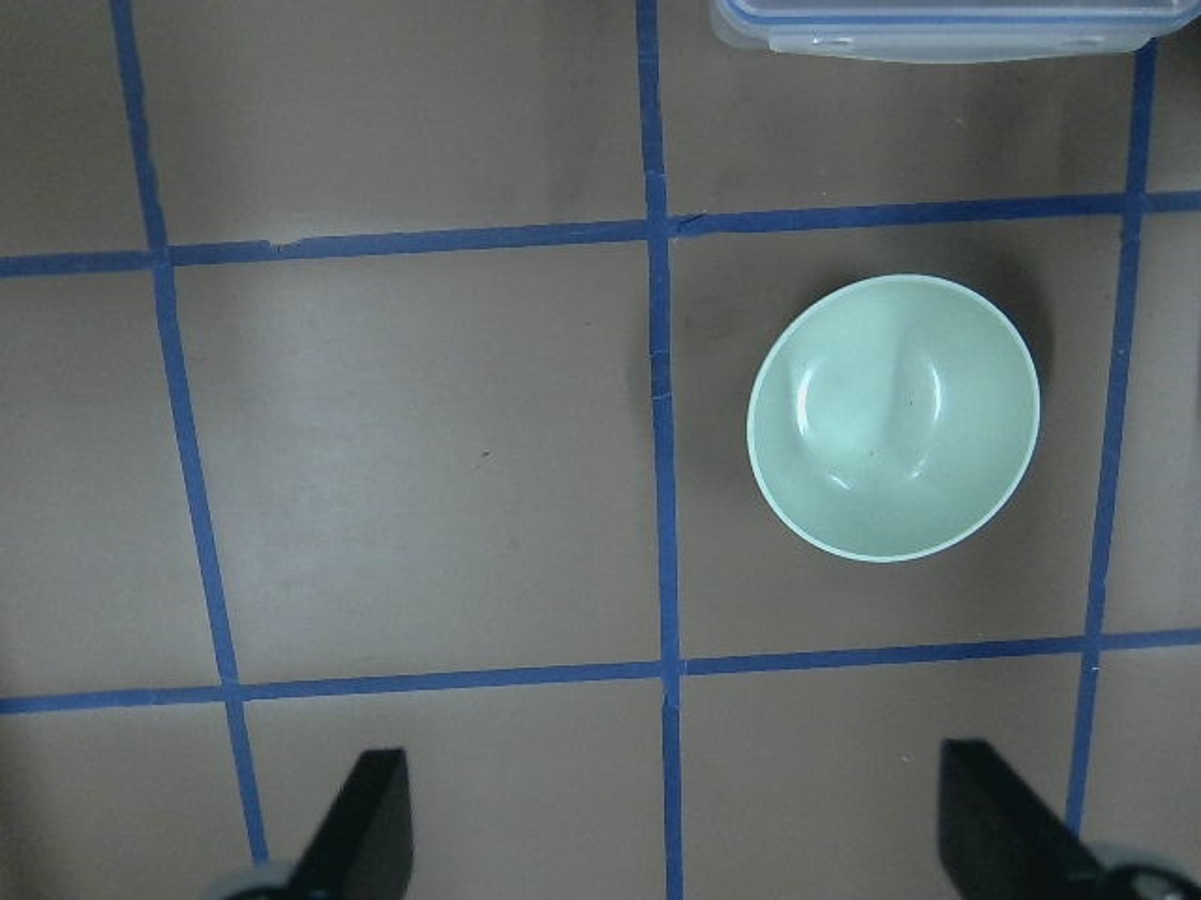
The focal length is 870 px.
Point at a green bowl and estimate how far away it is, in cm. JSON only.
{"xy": [894, 411], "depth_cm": 45.0}
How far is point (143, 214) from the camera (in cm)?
42.2
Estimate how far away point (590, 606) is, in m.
0.48
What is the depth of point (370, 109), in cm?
41.3
